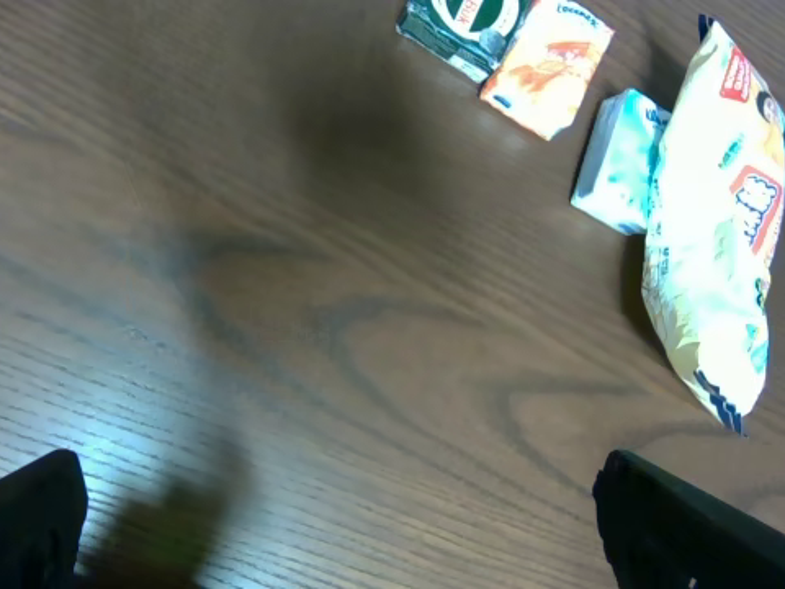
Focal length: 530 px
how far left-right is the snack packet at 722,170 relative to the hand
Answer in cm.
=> 22.5 centimetres to the right
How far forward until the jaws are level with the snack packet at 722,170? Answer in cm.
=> roughly 23.6 centimetres
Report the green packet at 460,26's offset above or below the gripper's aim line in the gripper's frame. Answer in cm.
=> 7.7 centimetres up
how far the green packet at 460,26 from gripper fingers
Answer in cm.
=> roughly 27.5 centimetres
